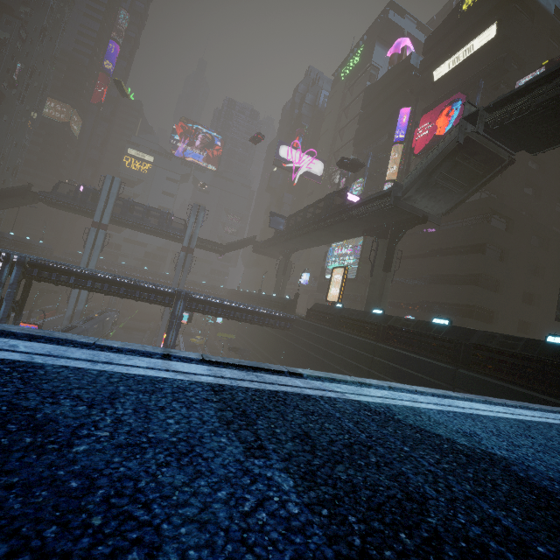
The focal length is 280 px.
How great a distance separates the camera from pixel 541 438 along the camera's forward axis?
3697 mm

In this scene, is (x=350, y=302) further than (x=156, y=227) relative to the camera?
No

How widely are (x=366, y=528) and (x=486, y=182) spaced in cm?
2672

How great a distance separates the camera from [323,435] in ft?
7.34

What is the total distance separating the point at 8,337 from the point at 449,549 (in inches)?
156

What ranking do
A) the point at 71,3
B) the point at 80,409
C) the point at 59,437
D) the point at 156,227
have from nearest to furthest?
the point at 59,437
the point at 80,409
the point at 156,227
the point at 71,3

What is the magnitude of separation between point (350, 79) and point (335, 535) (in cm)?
9116

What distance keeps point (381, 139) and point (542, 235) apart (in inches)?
1098

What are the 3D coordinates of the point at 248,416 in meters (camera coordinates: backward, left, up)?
(-2.27, 0.25, -1.10)

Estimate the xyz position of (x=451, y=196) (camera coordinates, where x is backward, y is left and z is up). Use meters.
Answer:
(-22.23, -13.58, 6.64)

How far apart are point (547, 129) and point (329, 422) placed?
22.3m

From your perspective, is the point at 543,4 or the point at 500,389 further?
the point at 543,4

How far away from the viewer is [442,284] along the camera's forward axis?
92.4ft

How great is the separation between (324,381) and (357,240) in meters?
41.5

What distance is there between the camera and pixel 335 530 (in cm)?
127

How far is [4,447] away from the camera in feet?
4.27

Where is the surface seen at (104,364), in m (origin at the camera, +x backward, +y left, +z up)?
(-2.66, 1.67, -0.80)

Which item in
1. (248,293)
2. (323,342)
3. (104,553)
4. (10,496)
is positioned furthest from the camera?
(248,293)

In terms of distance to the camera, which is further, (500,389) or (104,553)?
(500,389)

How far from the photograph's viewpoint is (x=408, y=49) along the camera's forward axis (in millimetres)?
49875

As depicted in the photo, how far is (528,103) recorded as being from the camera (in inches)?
589

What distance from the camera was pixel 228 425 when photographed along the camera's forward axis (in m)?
2.03

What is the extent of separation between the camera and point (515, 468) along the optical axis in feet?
8.15
